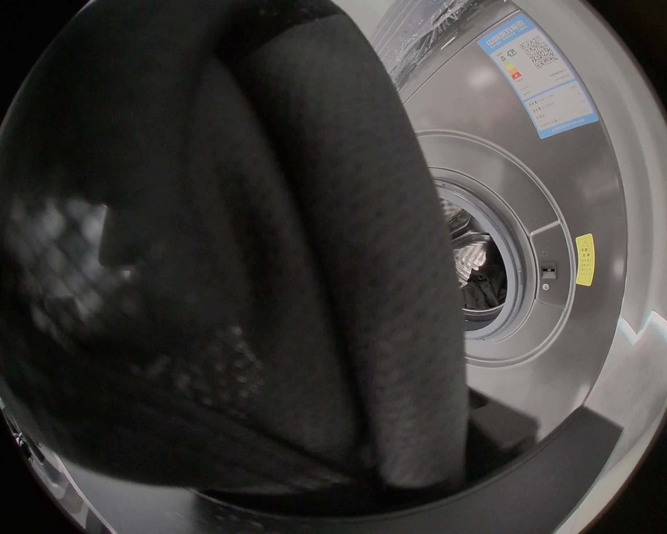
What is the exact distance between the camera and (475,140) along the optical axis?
0.446ft

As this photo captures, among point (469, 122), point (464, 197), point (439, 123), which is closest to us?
point (469, 122)

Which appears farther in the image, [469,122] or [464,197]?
[464,197]

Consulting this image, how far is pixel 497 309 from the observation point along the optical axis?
27.2 cm

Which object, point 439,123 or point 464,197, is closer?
point 439,123

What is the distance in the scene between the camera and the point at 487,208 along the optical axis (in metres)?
0.168

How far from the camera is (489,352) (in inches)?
9.80

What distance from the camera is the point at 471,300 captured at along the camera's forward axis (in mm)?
364

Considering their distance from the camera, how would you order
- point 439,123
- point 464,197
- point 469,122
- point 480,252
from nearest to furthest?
1. point 469,122
2. point 439,123
3. point 464,197
4. point 480,252

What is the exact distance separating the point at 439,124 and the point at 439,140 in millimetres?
21

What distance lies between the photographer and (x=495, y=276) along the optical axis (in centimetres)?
36.1

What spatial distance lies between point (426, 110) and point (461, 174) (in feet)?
0.292

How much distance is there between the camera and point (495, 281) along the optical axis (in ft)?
1.162

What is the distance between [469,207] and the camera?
0.613 ft

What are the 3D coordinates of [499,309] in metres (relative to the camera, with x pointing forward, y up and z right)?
(0.266, -0.083, 0.317)

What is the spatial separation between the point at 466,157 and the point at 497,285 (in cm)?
35.0

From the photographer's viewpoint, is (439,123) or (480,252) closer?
(439,123)

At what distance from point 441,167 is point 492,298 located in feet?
1.112

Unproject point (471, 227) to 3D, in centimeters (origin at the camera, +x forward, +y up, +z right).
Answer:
(45.1, 11.6, 40.9)

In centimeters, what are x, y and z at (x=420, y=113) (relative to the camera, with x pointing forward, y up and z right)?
(16.8, 18.9, 10.6)

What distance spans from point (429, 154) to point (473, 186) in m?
0.072

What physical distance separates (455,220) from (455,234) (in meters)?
0.054

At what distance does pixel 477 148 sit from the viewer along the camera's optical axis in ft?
0.461
